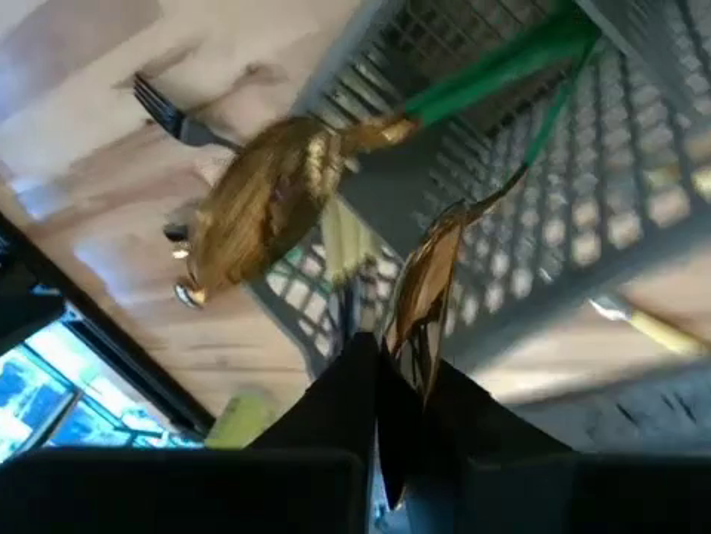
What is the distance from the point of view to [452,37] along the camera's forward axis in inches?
9.41

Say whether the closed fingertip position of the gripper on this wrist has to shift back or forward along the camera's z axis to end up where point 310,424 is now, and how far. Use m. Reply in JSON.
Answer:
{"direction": "back", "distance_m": 0.047}

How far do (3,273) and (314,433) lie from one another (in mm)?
609

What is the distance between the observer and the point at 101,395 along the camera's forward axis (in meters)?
3.067

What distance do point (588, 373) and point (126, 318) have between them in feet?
1.711

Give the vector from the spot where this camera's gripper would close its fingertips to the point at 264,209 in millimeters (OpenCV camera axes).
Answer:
(-31, -36, 20)

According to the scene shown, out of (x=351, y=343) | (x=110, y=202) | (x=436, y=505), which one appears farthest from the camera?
(x=110, y=202)

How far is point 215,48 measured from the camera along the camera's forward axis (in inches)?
11.59

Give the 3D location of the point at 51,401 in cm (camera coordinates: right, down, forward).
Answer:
(-192.8, 84.9, 293.4)

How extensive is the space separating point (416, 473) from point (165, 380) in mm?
667

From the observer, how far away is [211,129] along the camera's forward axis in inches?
13.36

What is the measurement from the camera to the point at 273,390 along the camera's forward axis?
0.599 meters

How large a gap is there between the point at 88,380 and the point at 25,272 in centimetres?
289.0

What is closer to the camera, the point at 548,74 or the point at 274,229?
the point at 274,229

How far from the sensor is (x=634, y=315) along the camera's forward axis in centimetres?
32.5

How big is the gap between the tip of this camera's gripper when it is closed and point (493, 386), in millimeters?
361

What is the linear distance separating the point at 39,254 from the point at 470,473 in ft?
2.064

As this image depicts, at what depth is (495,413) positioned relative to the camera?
68mm

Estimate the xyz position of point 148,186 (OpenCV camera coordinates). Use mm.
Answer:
(-178, -69, 406)

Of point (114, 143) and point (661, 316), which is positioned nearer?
point (661, 316)

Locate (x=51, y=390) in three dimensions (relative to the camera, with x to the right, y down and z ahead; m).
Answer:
(-1.931, 0.784, 2.940)

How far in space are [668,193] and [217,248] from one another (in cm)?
11.6

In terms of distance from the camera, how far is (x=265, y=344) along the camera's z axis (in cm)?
52.5

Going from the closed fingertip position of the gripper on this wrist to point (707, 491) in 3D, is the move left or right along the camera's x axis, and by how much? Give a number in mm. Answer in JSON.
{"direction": "right", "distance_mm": 20}

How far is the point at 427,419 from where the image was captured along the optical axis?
71 millimetres

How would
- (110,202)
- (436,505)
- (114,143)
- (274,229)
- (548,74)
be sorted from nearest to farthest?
(436,505) < (274,229) < (548,74) < (114,143) < (110,202)
